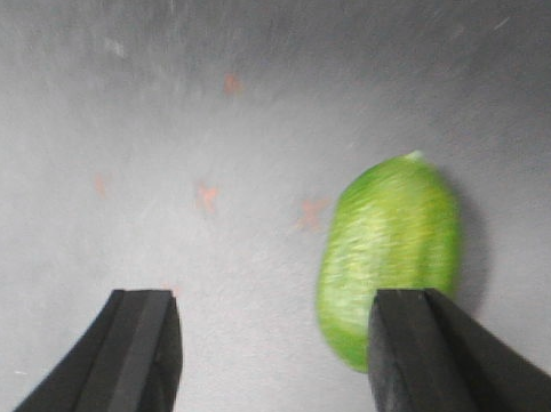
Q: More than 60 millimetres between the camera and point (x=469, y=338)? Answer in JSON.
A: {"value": true}
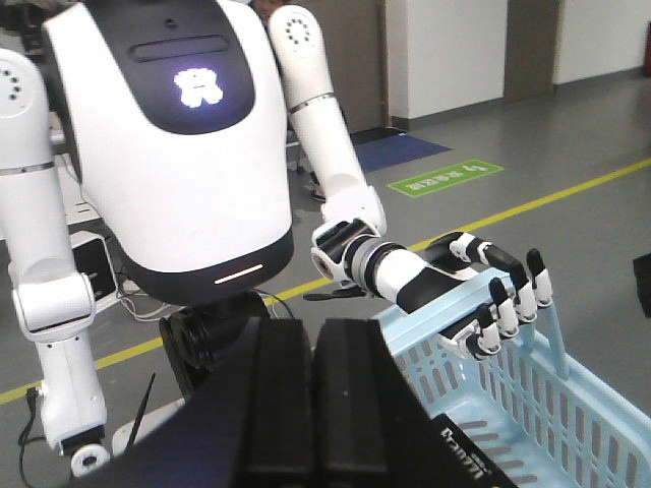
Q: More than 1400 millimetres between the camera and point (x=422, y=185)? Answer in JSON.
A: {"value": true}
